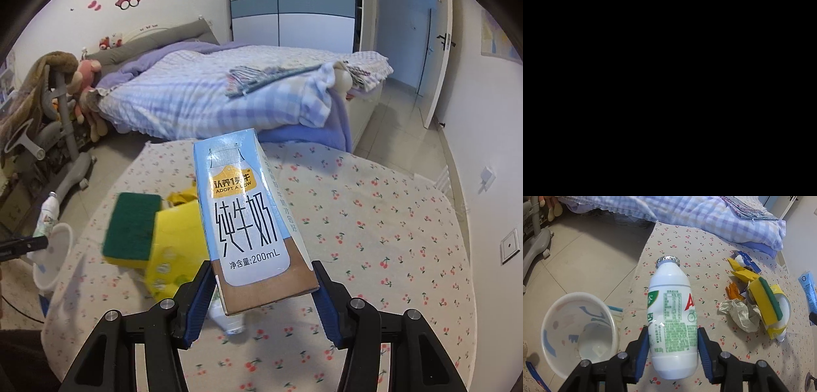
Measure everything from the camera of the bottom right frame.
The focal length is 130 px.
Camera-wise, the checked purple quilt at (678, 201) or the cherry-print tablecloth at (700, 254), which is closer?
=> the cherry-print tablecloth
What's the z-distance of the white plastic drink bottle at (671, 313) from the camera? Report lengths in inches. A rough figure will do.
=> 4 in
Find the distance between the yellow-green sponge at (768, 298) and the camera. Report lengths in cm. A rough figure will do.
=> 18 cm
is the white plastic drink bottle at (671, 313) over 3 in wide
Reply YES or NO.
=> NO
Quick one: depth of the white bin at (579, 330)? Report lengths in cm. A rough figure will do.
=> 32 cm
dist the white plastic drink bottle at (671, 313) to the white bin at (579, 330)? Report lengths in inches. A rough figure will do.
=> 15 in
